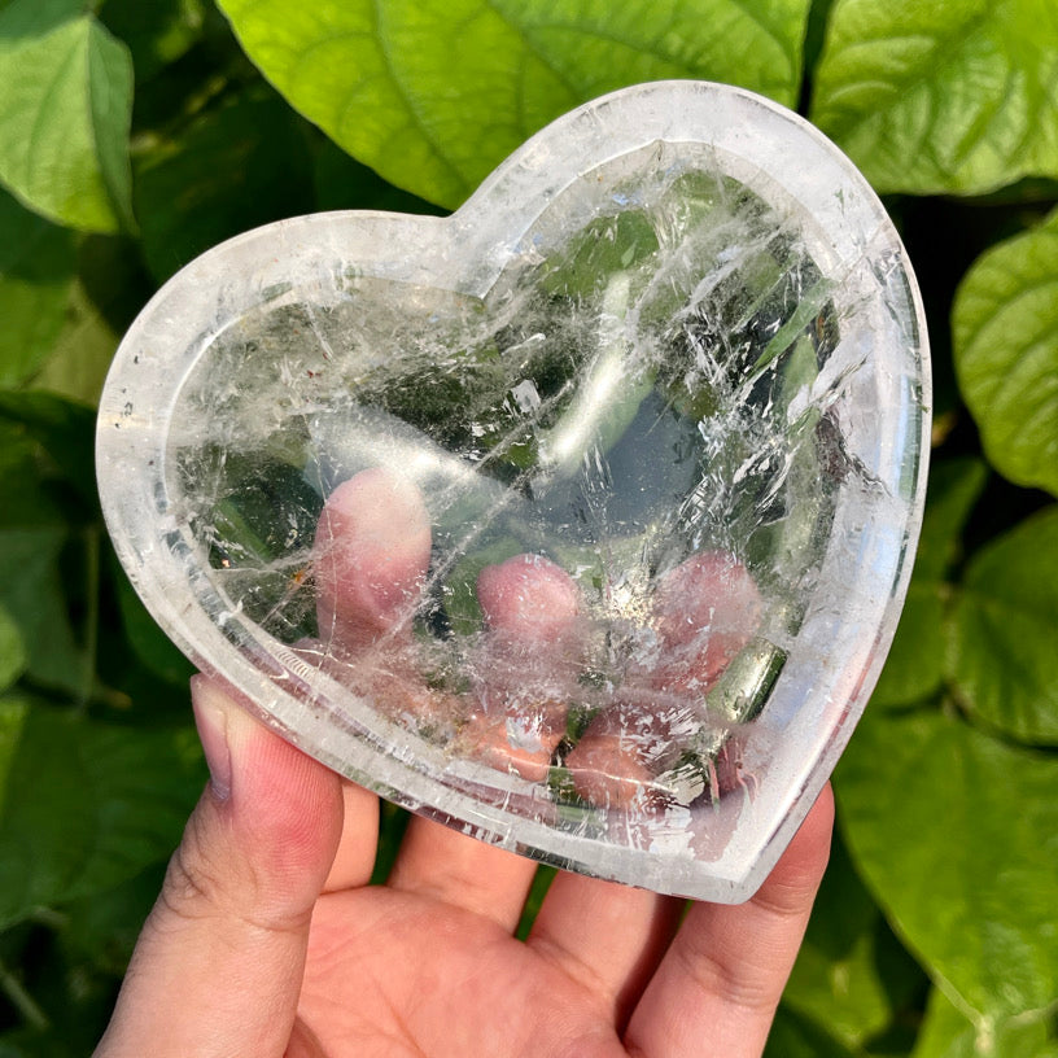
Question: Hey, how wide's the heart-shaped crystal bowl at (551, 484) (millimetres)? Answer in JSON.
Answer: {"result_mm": 118}

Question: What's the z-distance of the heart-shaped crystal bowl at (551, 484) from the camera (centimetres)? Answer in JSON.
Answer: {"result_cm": 21.6}

